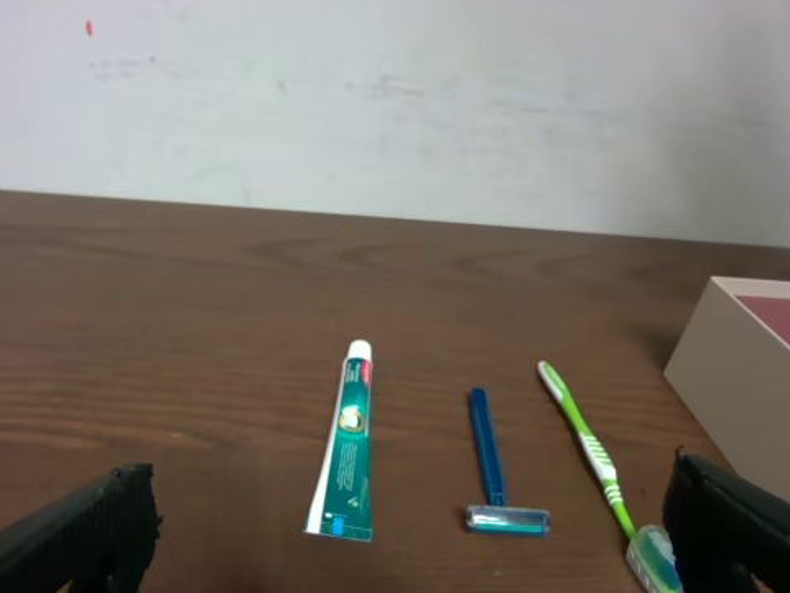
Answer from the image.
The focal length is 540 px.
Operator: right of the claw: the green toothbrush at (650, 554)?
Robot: Yes
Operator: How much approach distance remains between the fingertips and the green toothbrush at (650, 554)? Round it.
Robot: Roughly 11cm.
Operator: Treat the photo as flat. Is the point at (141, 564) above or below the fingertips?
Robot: Below.
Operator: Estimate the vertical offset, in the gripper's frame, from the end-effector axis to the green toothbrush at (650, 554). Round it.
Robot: 16cm down.
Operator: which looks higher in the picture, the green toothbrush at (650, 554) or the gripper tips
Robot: The gripper tips.
